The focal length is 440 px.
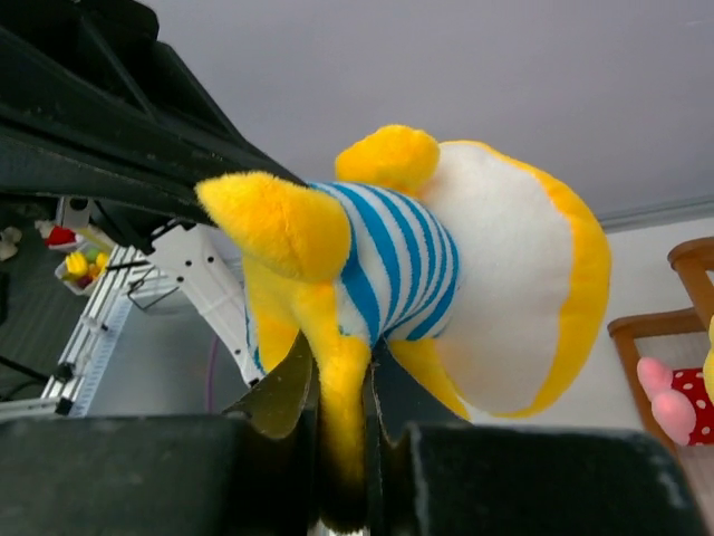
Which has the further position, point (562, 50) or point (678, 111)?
point (678, 111)

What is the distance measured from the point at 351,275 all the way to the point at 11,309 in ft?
9.98

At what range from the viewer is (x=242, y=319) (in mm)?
475

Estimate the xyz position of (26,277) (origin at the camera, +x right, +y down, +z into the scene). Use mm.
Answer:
(-1987, 35, 2595)

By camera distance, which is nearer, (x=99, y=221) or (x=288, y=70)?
(x=99, y=221)

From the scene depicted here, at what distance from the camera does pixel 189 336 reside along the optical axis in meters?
0.78

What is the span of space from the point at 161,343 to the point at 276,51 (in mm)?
540

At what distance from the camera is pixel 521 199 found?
0.518ft

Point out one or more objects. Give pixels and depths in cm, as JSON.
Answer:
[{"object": "yellow stuffed toy", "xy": [446, 268], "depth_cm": 14.4}]

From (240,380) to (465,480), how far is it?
0.70 meters

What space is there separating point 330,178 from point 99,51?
1.942 feet

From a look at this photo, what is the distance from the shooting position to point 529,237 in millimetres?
155

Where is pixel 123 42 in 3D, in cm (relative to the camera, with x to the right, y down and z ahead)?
(-6.9, -6.8, 12.8)

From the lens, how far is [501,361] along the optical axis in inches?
6.35

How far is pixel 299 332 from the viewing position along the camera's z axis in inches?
4.92

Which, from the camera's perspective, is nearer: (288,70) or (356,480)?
(356,480)

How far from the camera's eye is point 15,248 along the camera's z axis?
2.83 metres

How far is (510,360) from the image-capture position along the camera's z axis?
16.1 cm
